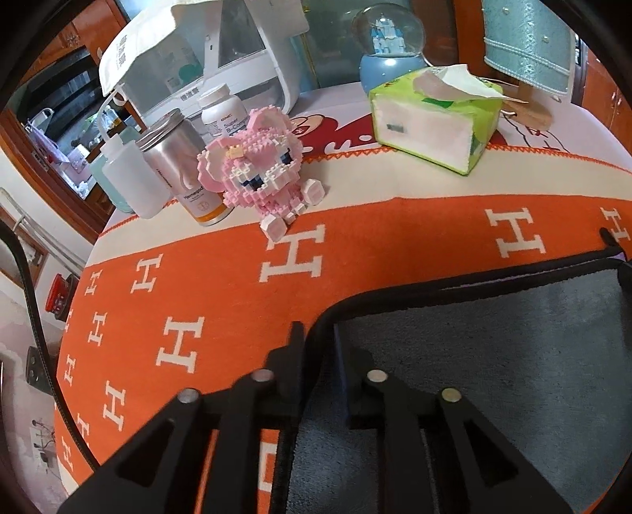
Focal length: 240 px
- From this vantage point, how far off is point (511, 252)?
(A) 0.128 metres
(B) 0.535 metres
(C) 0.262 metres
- (A) 0.128 metres
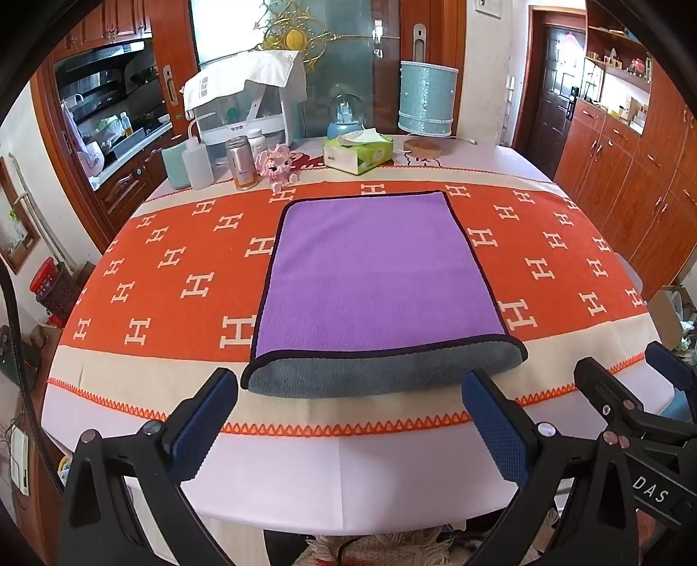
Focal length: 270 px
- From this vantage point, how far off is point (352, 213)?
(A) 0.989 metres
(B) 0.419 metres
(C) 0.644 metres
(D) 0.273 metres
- (B) 0.419 metres
